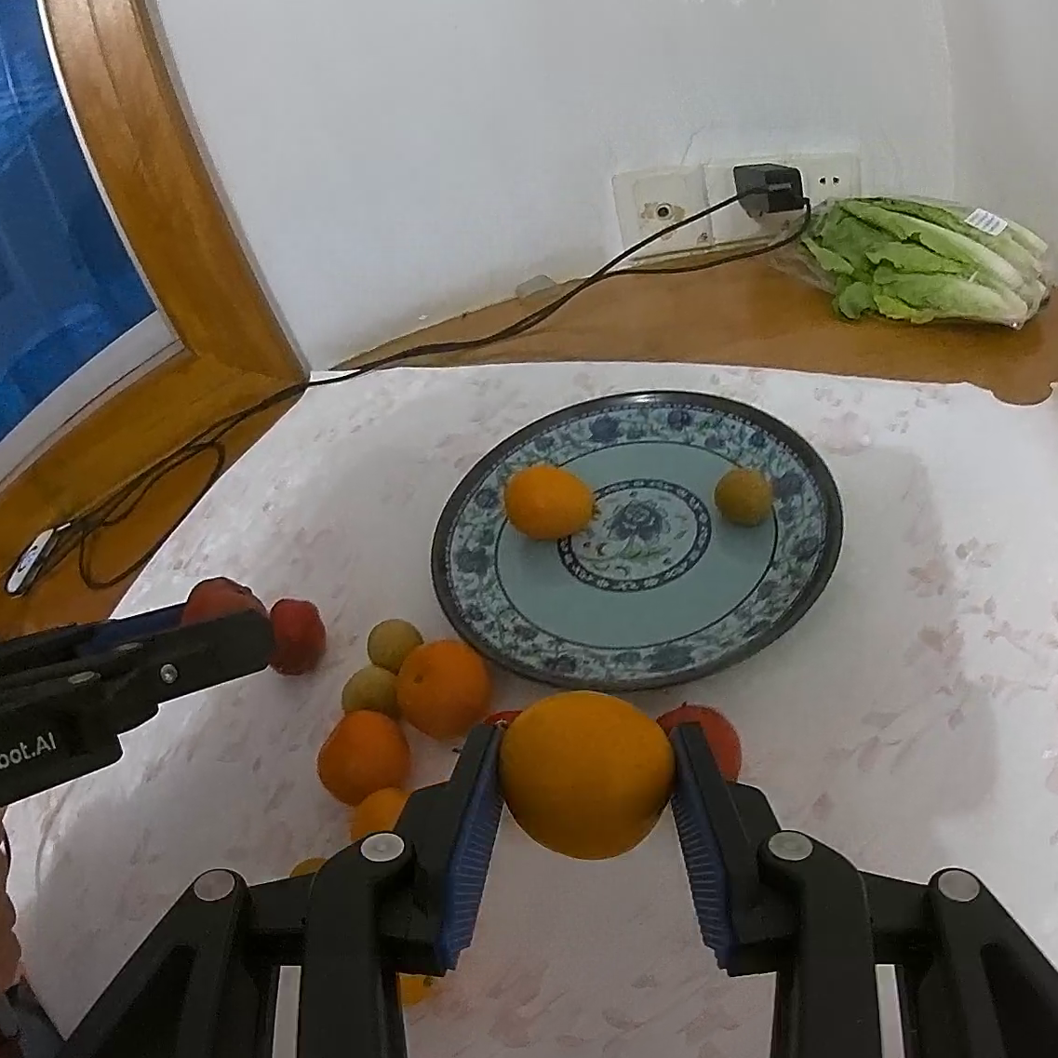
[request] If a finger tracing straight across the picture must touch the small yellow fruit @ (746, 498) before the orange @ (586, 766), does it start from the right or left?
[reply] right
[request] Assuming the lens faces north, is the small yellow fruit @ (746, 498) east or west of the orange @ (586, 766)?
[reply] east
